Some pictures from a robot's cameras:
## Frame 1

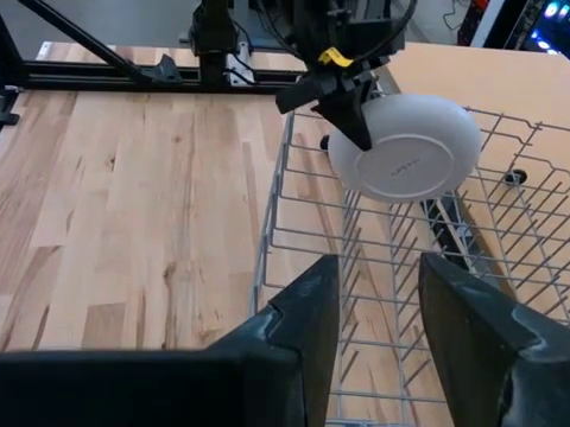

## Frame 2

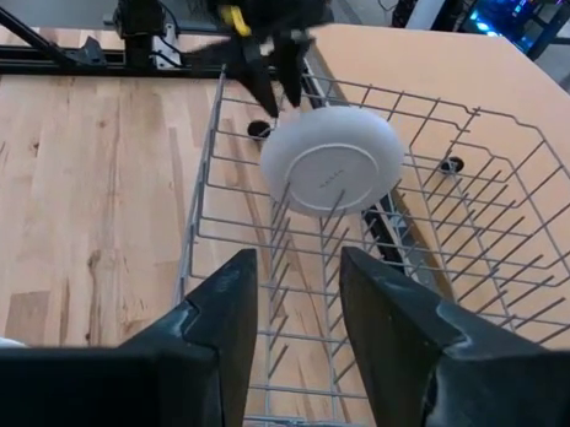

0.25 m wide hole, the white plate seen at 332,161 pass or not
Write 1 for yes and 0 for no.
1
